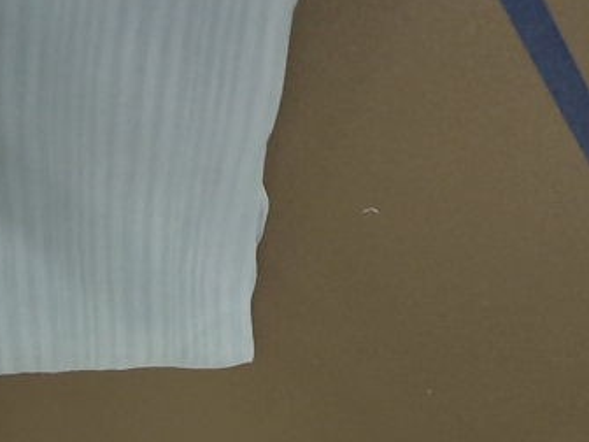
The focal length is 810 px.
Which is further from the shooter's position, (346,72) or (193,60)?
(346,72)

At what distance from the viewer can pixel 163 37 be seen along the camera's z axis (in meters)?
0.203

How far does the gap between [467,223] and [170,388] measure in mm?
116

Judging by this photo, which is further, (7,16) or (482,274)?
(482,274)

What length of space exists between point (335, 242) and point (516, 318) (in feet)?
0.270

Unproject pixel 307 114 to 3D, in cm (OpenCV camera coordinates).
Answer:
(0.4, -3.0, 23.4)

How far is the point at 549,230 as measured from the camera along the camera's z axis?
278mm

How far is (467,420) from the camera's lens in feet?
1.069

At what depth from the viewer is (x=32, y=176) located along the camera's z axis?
0.697ft

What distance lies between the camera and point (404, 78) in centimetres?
23.5

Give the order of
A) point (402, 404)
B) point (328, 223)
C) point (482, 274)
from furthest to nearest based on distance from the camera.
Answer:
point (402, 404) → point (482, 274) → point (328, 223)

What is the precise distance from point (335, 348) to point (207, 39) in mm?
127

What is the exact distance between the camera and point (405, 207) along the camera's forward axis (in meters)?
0.260

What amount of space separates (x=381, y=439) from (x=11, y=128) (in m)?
0.193

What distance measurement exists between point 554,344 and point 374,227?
10.0 cm

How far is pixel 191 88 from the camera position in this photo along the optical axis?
0.213 meters

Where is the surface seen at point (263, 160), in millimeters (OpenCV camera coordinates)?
(-9, -17, 235)

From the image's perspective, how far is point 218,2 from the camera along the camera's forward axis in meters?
0.203

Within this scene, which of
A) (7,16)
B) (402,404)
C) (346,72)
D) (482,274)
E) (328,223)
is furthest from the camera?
(402,404)

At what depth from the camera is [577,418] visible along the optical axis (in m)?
0.340

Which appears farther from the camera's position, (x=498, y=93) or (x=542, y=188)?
(x=542, y=188)

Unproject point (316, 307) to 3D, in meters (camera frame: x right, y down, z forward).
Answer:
(0.007, 0.030, 0.275)

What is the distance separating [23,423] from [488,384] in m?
0.175
